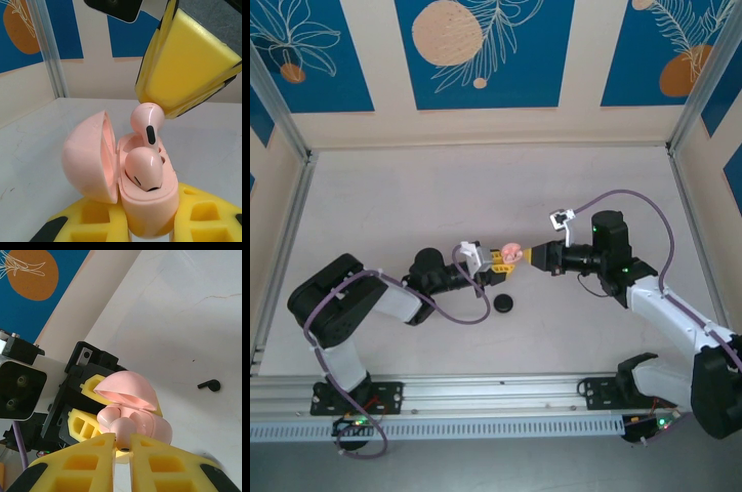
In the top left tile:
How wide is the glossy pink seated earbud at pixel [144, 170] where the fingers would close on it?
1.4 cm
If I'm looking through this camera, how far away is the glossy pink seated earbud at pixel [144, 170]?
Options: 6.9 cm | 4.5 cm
6.9 cm
